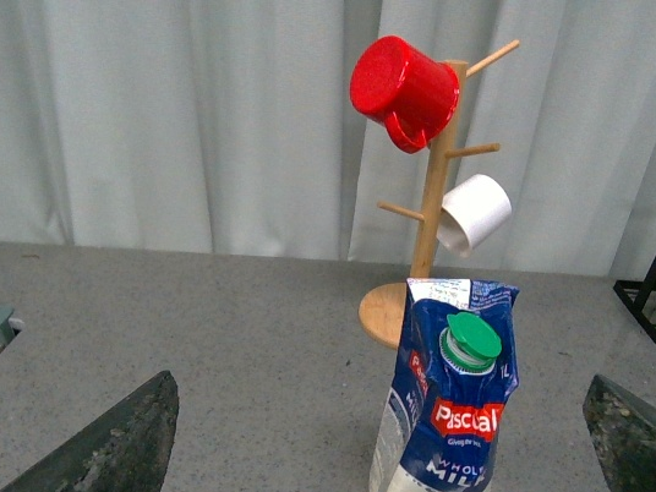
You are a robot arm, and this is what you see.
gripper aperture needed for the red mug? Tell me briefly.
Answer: To grasp the red mug, the gripper must open about 9.3 centimetres.
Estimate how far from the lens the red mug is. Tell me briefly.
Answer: Relative to the camera, the red mug sits at a depth of 38.8 centimetres.
